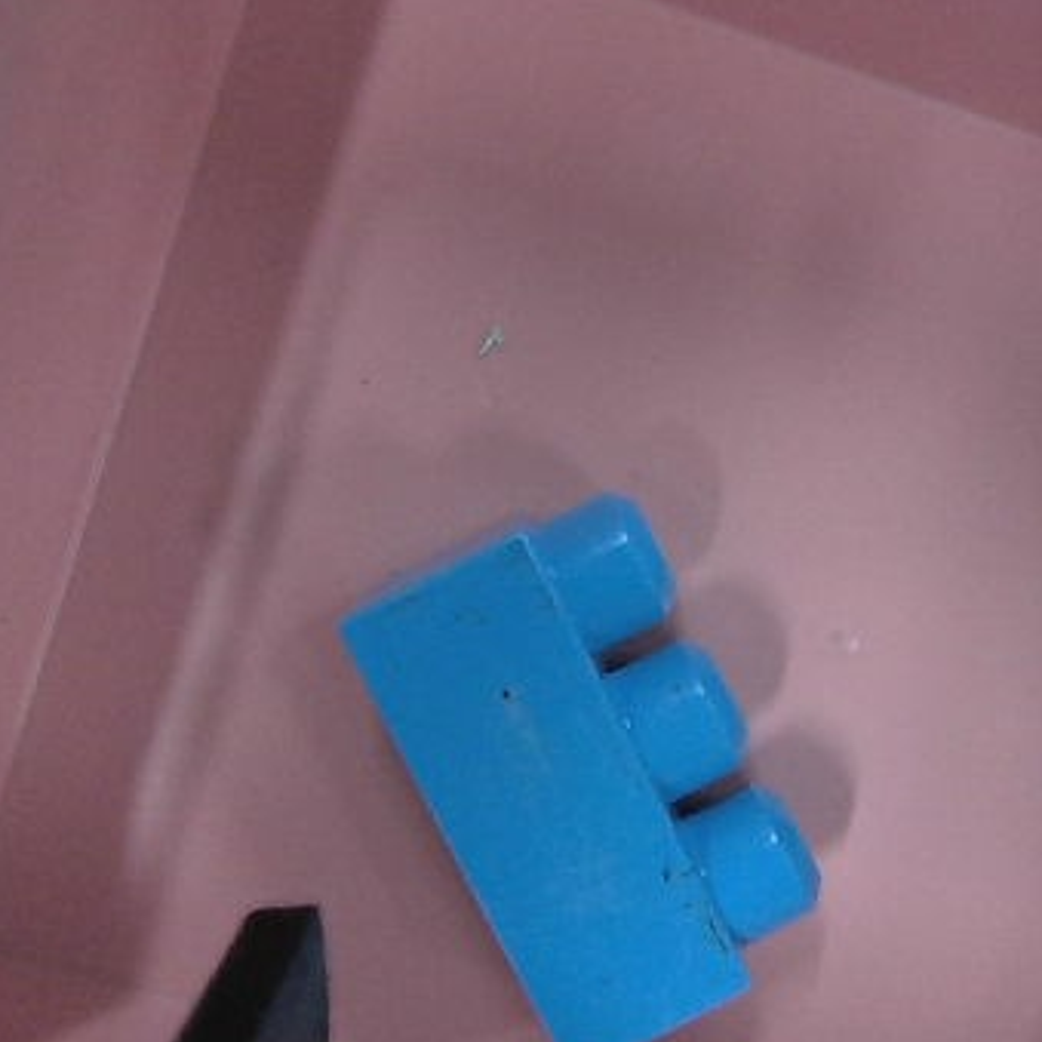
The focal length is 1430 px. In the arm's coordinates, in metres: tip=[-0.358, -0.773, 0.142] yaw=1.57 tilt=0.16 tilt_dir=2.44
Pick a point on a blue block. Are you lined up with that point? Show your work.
Blue block: pixel (551, 760)
Where the gripper would land: (673, 729)
Error right in the image ≈ -0.023 m
Error up in the image ≈ -0.004 m
Image right, in the arm's axes = (cos(yaw), sin(yaw)) = (cos(1.57), sin(1.57)) = (0.001, 1.000)
Image up, in the arm's axes = (-sin(yaw), cos(yaw)) = (-1.000, 0.001)
Move = error right × image right + error up × image up = -0.023 × (0.001, 1.000) + (-0.004) × (-1.000, 0.001) = (0.004, -0.023) m
Goal = tip + move = (-0.358, -0.773) + (0.004, -0.023) = (-0.354, -0.796) m
Length of the move = √(0.004² + (-0.023)²) = 0.023 m
Lined up (within 0.02 m)? 0.023 ≥ 0.02, so no
